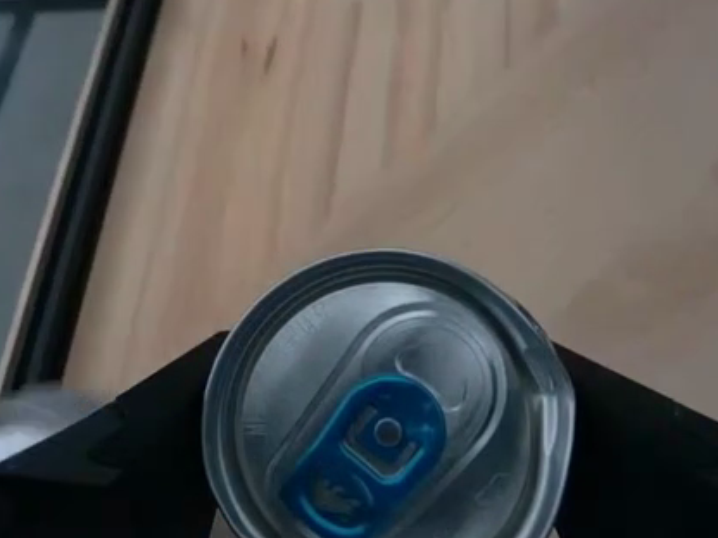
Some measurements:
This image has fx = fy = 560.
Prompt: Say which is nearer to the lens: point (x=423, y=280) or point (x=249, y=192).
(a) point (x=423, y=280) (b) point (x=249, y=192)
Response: (a)

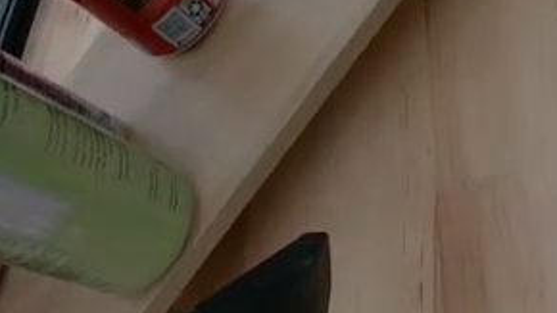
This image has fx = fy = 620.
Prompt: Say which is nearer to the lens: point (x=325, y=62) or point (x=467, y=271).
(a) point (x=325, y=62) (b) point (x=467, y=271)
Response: (b)

